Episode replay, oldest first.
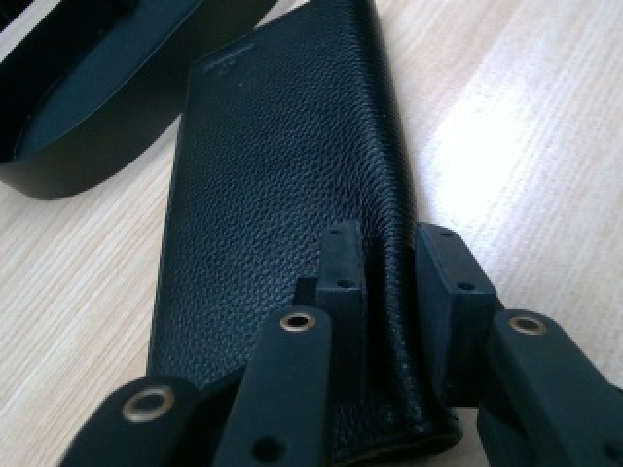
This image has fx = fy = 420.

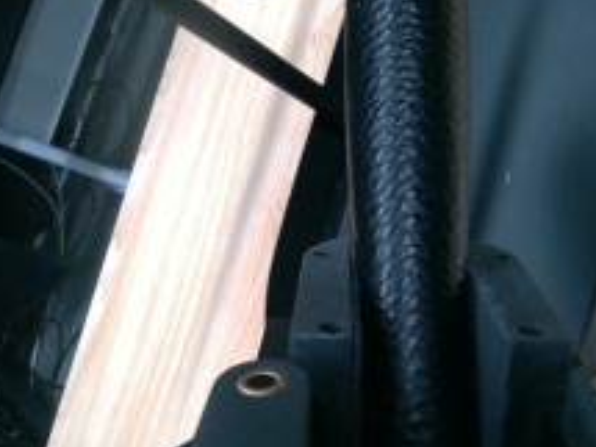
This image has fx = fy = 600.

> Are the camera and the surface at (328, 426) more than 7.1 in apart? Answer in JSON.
{"result": false}
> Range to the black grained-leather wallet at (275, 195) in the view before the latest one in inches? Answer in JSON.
{"result_in": 5.5}
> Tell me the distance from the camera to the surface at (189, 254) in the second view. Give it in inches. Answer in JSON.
{"result_in": 15.5}
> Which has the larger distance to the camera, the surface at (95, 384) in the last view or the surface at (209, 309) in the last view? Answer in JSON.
{"result": "surface at (95, 384) in the last view"}
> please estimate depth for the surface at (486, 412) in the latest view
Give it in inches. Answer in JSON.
{"result_in": 3.2}
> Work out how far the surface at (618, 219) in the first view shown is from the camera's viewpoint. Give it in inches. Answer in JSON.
{"result_in": 4.2}
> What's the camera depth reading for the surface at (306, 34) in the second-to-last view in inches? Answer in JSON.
{"result_in": 7.2}
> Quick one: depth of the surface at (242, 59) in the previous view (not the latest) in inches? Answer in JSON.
{"result_in": 7.7}
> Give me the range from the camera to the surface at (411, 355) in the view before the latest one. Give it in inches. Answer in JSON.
{"result_in": 3.4}
